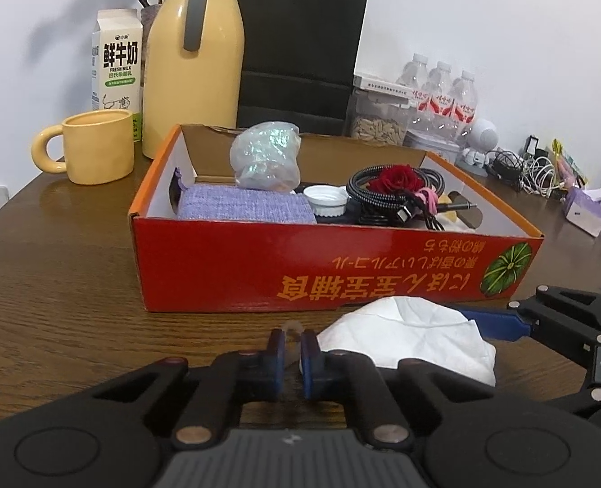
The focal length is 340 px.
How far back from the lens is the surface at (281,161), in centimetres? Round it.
about 26 centimetres
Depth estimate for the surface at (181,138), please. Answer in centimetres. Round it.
about 34 centimetres
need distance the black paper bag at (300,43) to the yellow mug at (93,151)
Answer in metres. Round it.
about 0.37 metres
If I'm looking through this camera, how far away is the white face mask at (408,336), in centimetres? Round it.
about 18 centimetres
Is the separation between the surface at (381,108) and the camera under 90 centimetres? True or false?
true
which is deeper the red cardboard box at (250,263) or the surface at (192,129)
the surface at (192,129)
